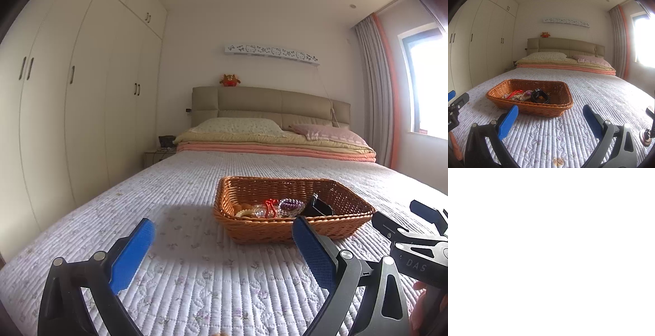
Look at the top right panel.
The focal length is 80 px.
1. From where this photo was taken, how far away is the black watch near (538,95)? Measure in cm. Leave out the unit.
27.2
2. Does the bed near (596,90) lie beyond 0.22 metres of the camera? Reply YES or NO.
YES
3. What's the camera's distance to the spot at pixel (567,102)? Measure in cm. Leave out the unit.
21.3
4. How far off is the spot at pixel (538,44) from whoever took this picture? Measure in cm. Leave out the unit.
160.1
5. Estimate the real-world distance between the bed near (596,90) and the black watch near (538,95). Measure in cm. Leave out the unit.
36.6
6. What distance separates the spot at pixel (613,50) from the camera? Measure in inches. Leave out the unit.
61.4
